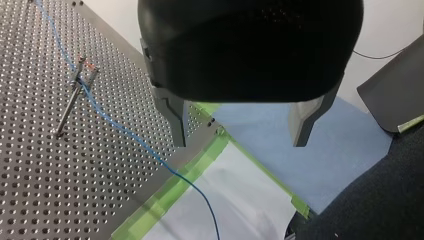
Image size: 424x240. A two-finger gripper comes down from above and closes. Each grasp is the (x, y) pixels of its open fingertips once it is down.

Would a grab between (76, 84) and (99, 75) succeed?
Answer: Yes

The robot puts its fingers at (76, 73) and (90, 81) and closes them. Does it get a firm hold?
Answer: No

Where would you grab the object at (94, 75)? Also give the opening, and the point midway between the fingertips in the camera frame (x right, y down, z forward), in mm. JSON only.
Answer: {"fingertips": [[69, 60], [99, 95]], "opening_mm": 77, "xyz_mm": [-204, -81, 472]}

